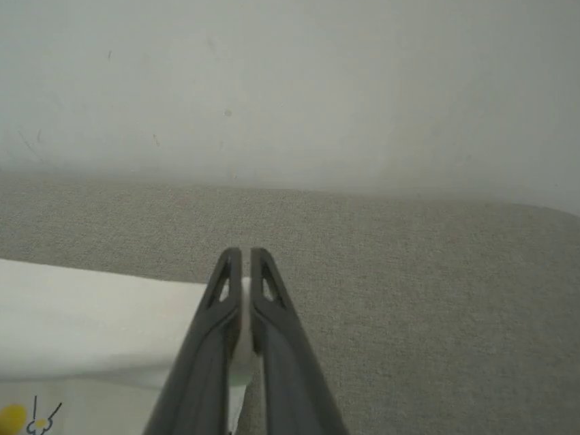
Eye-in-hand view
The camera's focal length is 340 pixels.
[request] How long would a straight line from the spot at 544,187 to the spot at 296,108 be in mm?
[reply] about 351 mm
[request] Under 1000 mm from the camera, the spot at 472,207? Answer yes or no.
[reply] yes
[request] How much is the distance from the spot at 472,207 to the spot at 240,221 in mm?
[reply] about 253 mm
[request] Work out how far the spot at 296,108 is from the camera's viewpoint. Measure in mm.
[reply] about 454 mm
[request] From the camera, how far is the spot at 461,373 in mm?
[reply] about 243 mm
